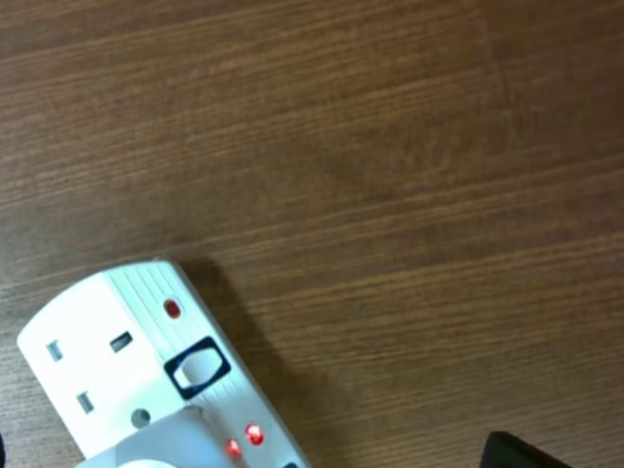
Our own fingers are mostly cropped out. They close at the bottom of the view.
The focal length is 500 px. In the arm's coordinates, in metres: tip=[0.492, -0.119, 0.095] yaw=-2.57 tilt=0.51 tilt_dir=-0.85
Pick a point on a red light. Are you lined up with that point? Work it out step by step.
Red light: at (255, 435)
Going straight down, the gripper lands at: (263, 387)
Offset right in the picture ≈ -0.003 m
Offset up in the picture ≈ -0.016 m
Picture right, in the arm's axes = (cos(yaw), sin(yaw)) = (cos(-2.57), sin(-2.57)) = (-0.841, -0.541)
Picture up, in the arm's axes = (-sin(yaw), cos(yaw)) = (0.541, -0.841)
Move = offset right × picture right + offset up × picture up = -0.003 × (-0.841, -0.541) + (-0.016) × (0.541, -0.841) = (-0.006, 0.015) m
New position = tip + move = (0.492, -0.119) + (-0.006, 0.015) = (0.486, -0.104) m
Distance to move = √((-0.006)² + 0.015²) = 0.016 m
Lined up (within 0.02 m)? 0.016 < 0.02, so yes
